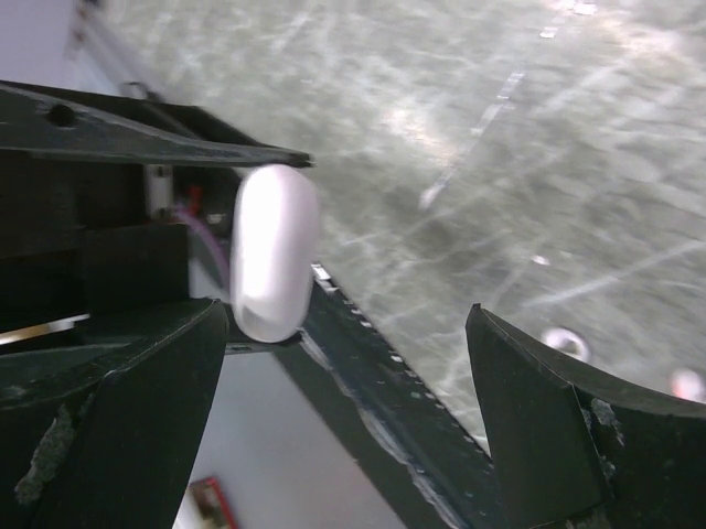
Query: Camera distance of the spot at pixel (595, 272)? No need to be exact.
Result: about 25 cm
Query: In this picture, how far from the camera is the spot at pixel (448, 175)? No need to be exact.
Result: about 30 cm
Query: Give the depth of the spot at pixel (405, 191) relative to the camera. No need to be exact.
Result: about 32 cm
Query: At what distance from the camera does the spot at pixel (147, 93) appear? No need to be exact.
Result: about 50 cm
Query: What's the z-distance of the spot at pixel (223, 313) from the camera? No need to be exact.
Result: about 14 cm
Query: Can you tell if the spot at pixel (482, 163) is more than 70 cm away from the camera? (Y/N)
Result: N
Query: What is the distance between the camera and the spot at pixel (256, 331)? No need to be exact.
Result: about 16 cm
Query: Can you measure the spot at pixel (405, 191) to the spot at pixel (448, 175)? No need to be exact.
Result: about 4 cm
